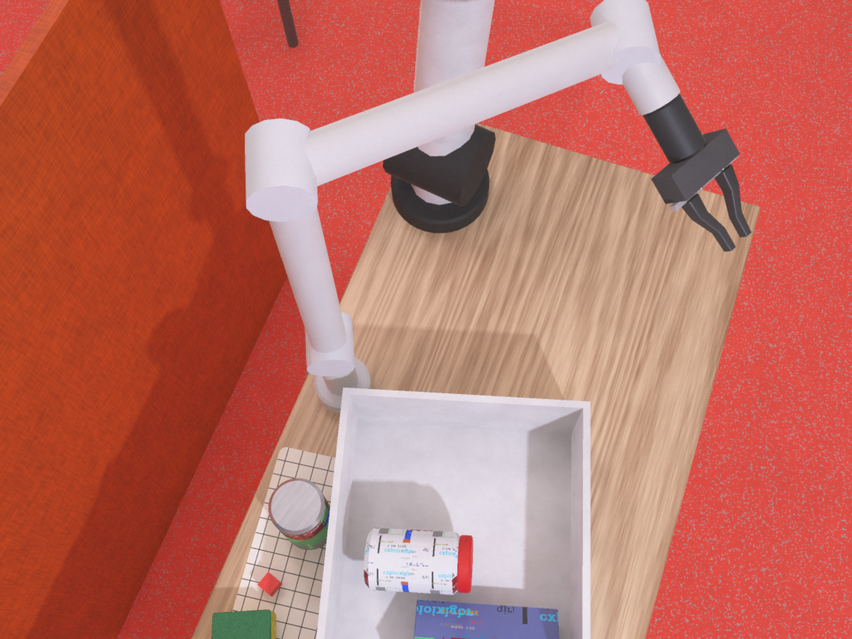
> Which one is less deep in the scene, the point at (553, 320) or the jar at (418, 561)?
jar at (418, 561)
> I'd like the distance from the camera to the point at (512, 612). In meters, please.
1.10
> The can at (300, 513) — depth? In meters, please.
1.07
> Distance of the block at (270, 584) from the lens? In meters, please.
1.14
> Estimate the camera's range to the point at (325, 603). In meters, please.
1.03
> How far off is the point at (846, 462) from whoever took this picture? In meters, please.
1.92
